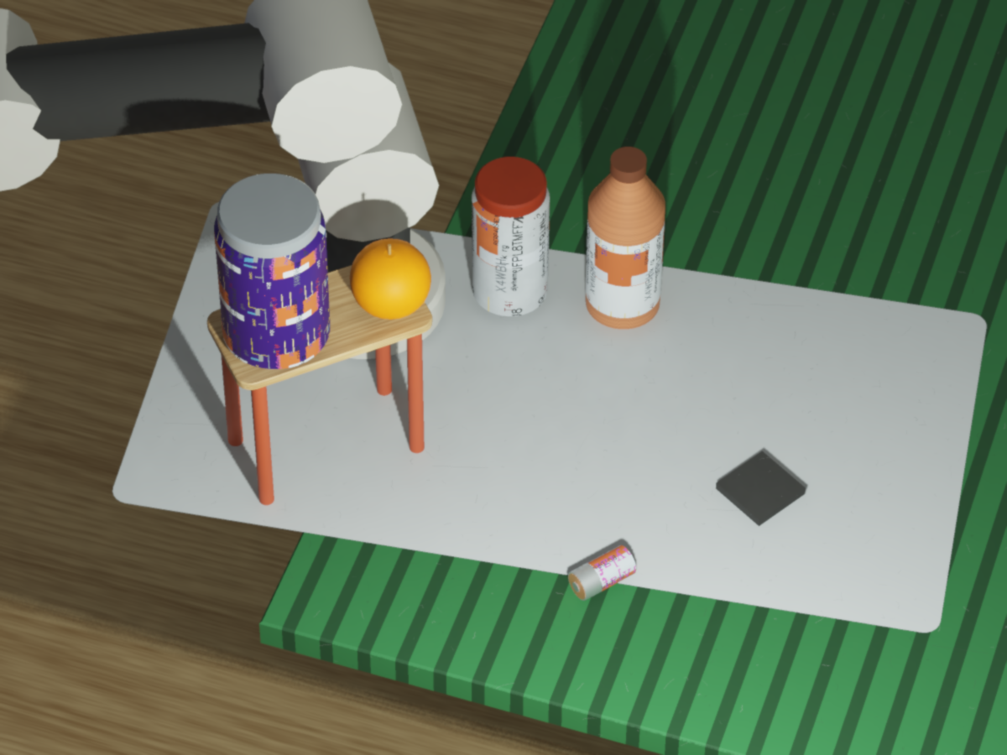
**Question:** Can you tell how far the jar at (272, 271) is from the camera?
1. 1.6m
2. 2.8m
**Answer:** 2.

**Question:** So is the battery at (602, 572) further from the camera than 5m, would you say?
1. Yes
2. No
**Answer:** 2.

**Question:** Give me the range from the camera to the bottle at (624, 244).
1. 3.1m
2. 4.7m
**Answer:** 1.

**Question:** What is the distance between the camera and pixel (389, 539)?
1. 3.0m
2. 4.7m
**Answer:** 1.

**Question:** Depth estimate for pixel (644, 221), please.
1. 1.0m
2. 3.1m
3. 1.7m
**Answer:** 2.

**Question:** Compute the depth of pixel (250, 189) in camera coordinates.
1. 2.9m
2. 1.9m
**Answer:** 1.

